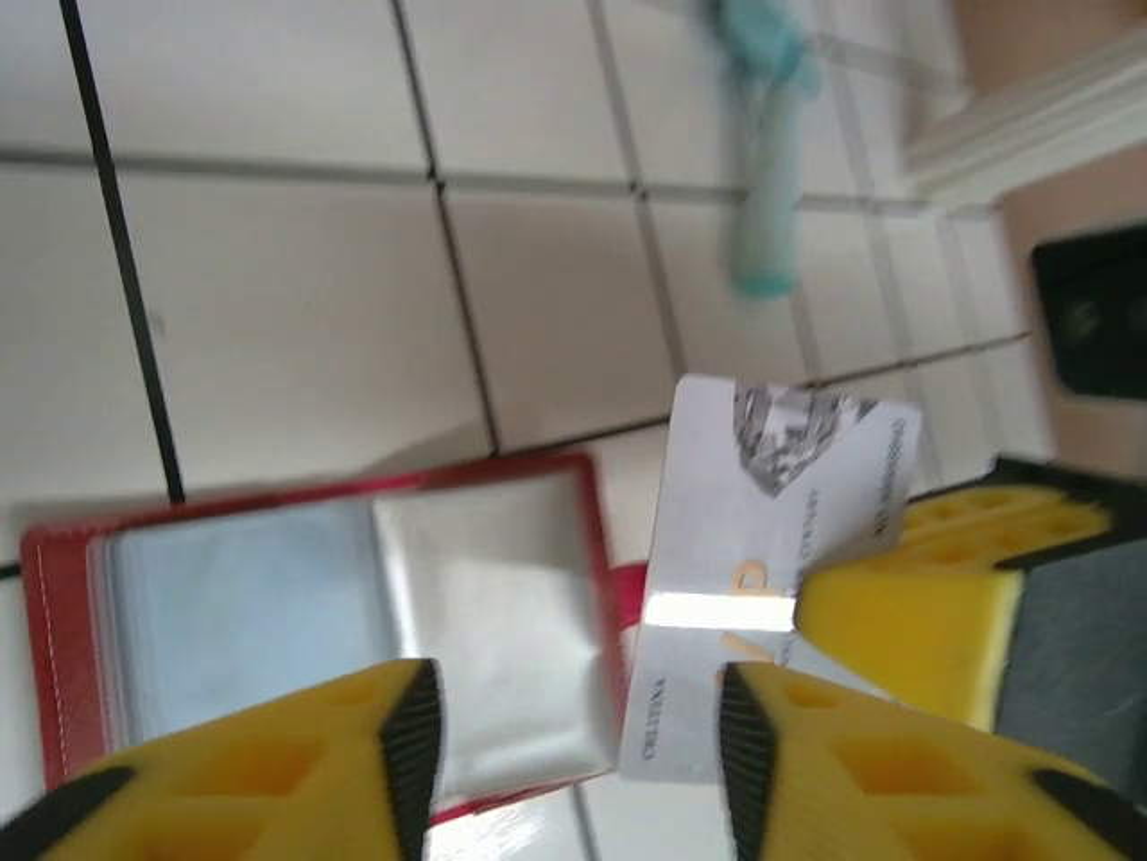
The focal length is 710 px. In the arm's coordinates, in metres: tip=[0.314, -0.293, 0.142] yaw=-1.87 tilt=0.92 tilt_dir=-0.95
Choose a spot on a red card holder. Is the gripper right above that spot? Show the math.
Red card holder: pixel (305, 610)
Spot straight below the gripper: (285, 640)
Gap right in the picture ≈ 0.005 m
Gap up in the picture ≈ 0.008 m
Picture right, in the arm's axes = (cos(yaw), sin(yaw)) = (cos(-1.87), sin(-1.87)) = (-0.295, -0.956)
Picture up, in the arm's axes = (-sin(yaw), cos(yaw)) = (0.956, -0.295)
Move = gap right × picture right + gap up × picture up = 0.005 × (-0.295, -0.956) + 0.008 × (0.956, -0.295) = (0.006, -0.007) m
Target = tip + move = (0.314, -0.293) + (0.006, -0.007) = (0.320, -0.300) m
Length of the move = √(0.006² + (-0.007)²) = 0.009 m
Lined up (within 0.02 m)? 0.009 < 0.02, so yes
